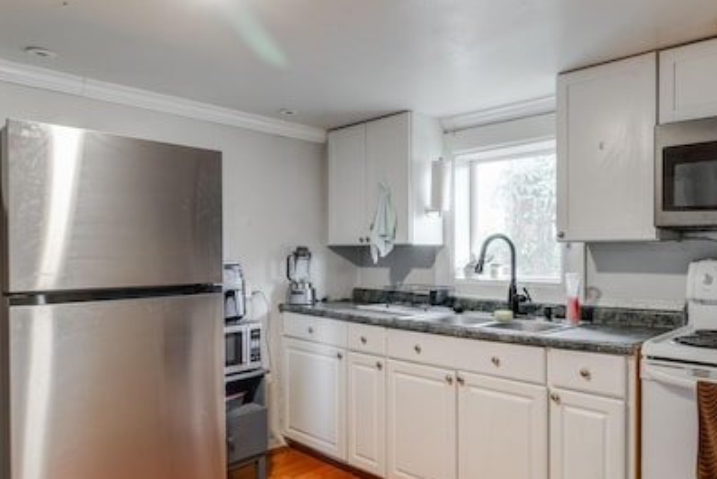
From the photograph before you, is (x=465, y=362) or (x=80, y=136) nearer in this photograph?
(x=80, y=136)

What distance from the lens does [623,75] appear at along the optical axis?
2.31 m

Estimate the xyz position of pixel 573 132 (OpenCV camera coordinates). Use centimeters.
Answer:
(102, -50, 248)

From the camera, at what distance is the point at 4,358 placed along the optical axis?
75.5 inches

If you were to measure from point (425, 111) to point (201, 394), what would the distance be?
207 centimetres

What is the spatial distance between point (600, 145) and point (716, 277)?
76 cm

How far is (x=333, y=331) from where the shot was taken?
3.20m

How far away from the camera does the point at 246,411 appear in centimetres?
305

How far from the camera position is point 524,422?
2.23 metres

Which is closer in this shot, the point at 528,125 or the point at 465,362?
the point at 465,362

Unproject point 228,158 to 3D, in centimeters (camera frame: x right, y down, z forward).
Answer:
(-78, -49, 350)

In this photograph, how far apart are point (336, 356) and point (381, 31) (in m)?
1.81

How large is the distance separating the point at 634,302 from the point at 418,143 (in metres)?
1.57

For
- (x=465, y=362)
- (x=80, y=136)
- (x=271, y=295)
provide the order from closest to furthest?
(x=80, y=136) < (x=465, y=362) < (x=271, y=295)

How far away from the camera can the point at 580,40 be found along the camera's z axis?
7.11ft

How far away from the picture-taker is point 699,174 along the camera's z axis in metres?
2.02

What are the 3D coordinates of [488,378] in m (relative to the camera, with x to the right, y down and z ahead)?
(0.59, 0.63, 2.38)

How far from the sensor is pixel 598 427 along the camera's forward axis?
77.9 inches

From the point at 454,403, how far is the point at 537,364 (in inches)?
20.1

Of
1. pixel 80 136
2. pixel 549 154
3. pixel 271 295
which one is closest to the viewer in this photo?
pixel 80 136

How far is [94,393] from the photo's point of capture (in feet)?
6.62

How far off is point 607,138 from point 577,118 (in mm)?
186

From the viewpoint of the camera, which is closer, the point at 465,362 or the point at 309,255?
the point at 465,362
